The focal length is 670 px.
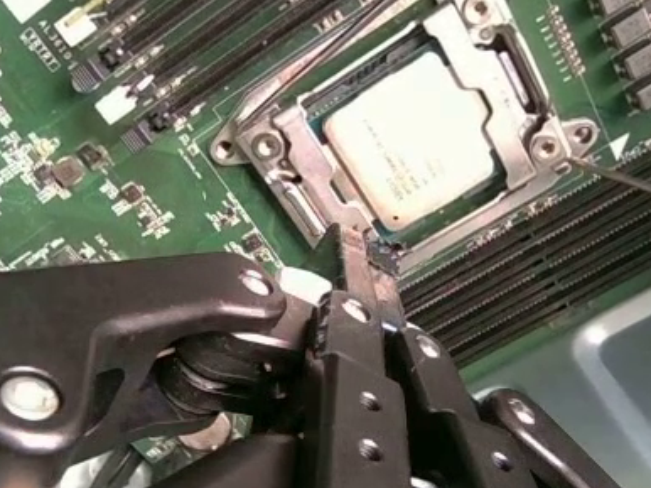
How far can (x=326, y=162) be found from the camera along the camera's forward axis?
20.1 cm

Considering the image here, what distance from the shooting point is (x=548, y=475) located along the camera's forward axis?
0.11 metres

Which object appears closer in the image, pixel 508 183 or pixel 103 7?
pixel 103 7

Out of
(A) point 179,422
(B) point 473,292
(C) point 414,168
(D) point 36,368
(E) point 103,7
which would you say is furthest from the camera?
(B) point 473,292

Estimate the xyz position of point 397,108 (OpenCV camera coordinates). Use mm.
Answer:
(20, -38, 196)

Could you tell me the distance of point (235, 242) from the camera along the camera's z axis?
0.713 ft

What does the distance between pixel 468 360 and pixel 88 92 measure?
153 millimetres

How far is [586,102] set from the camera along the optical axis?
207 millimetres

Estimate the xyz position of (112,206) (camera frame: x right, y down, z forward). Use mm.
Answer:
(-67, -12, 210)

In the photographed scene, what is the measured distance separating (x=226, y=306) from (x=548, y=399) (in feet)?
0.49

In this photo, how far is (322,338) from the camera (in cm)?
11.0

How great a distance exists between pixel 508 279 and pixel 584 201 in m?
0.03

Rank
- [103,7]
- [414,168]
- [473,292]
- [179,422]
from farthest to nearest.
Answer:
[473,292] → [414,168] → [103,7] → [179,422]

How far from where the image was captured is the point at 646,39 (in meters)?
0.20

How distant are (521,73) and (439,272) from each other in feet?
0.22

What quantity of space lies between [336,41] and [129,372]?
106 millimetres

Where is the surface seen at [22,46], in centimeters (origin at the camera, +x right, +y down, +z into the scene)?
(-8.6, -5.6, 19.0)

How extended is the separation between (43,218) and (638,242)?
0.20m

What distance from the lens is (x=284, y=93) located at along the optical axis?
19.8 centimetres

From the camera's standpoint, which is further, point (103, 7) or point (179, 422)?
point (103, 7)

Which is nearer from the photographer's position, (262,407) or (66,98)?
(262,407)

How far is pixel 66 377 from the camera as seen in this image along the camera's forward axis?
74mm

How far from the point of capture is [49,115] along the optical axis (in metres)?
0.20
